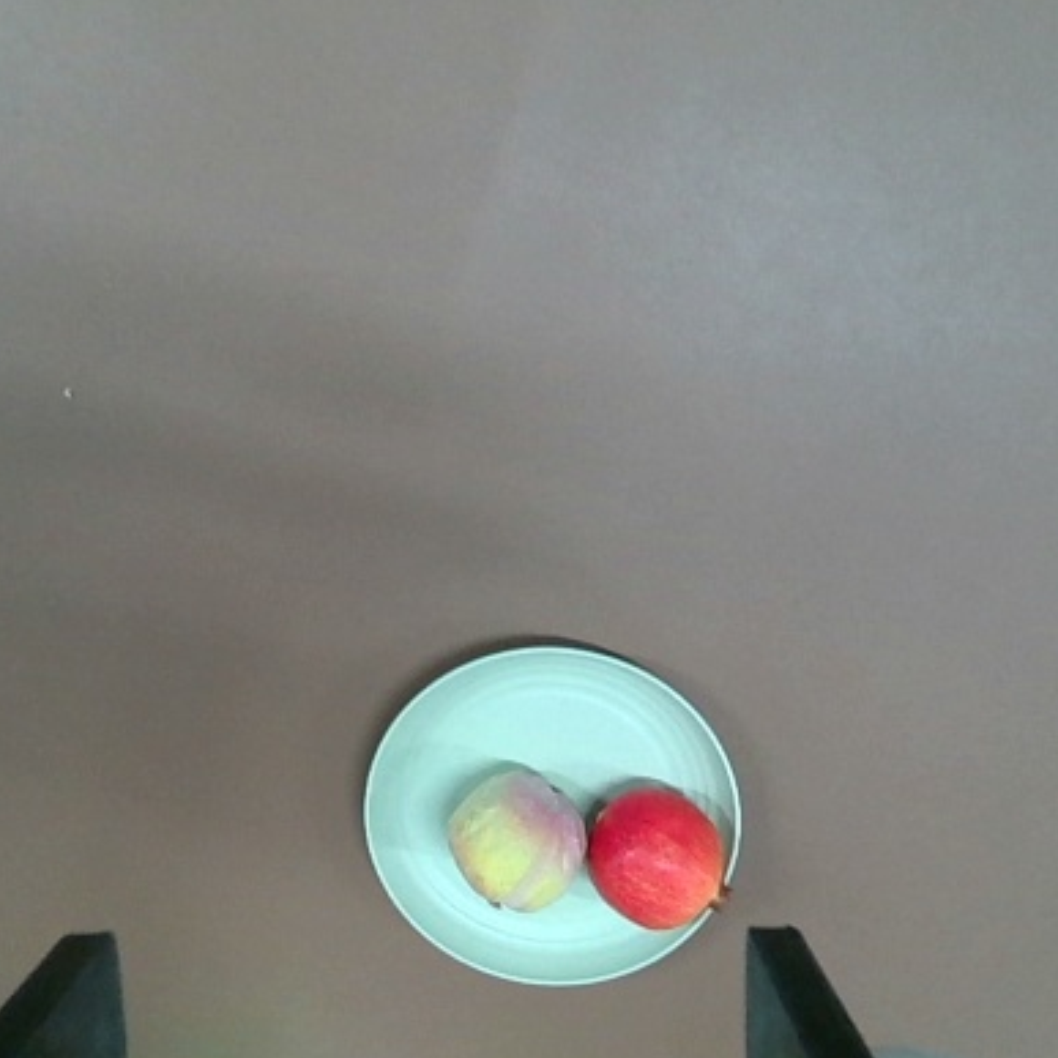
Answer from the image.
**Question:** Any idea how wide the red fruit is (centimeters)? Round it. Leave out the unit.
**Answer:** 8

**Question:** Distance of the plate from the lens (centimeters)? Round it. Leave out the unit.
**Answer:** 63

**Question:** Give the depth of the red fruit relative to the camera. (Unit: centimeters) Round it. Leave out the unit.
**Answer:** 59

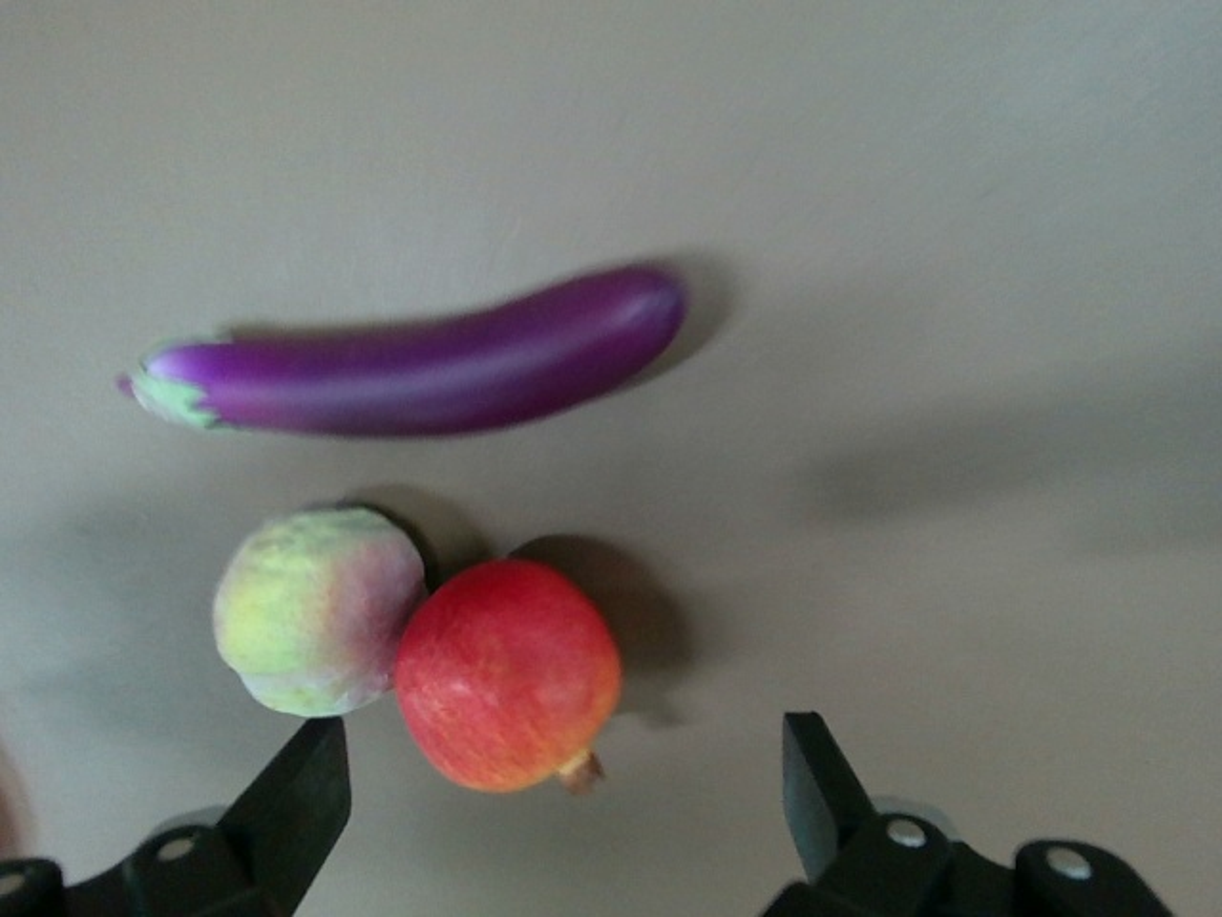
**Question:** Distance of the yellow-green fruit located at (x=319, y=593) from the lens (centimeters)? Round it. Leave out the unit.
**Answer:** 24

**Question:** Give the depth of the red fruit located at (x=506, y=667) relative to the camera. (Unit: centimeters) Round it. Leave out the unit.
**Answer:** 23

